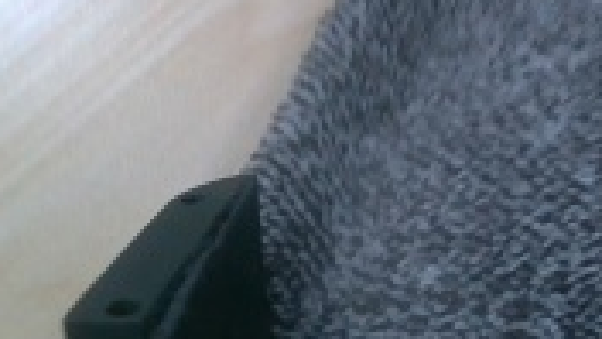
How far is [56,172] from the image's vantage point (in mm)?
161

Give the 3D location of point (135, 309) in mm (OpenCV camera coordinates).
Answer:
(-15, 13, 71)

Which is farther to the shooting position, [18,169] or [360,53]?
[18,169]

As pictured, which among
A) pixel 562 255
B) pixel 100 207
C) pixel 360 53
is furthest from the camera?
pixel 100 207

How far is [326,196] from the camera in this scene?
0.11 meters

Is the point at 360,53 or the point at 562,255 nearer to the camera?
the point at 562,255

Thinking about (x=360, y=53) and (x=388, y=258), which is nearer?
(x=388, y=258)

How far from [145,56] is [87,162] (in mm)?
29

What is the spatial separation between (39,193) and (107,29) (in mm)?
44

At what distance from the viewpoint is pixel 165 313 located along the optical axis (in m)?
0.07

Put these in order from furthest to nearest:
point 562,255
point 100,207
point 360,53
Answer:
point 100,207
point 360,53
point 562,255

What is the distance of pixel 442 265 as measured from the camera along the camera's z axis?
9.6 cm

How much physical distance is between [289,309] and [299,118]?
0.03 metres

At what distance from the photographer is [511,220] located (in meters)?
0.10

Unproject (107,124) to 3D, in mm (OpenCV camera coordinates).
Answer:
(-40, -9, 166)

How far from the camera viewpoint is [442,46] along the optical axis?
0.14m

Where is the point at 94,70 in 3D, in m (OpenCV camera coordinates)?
(-0.045, -0.022, 0.174)

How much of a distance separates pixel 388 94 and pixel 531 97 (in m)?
0.02

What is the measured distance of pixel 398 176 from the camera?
4.35 inches

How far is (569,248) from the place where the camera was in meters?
0.09

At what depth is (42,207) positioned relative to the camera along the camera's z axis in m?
0.16

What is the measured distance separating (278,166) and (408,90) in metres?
0.04

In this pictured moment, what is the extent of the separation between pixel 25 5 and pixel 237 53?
5.4cm
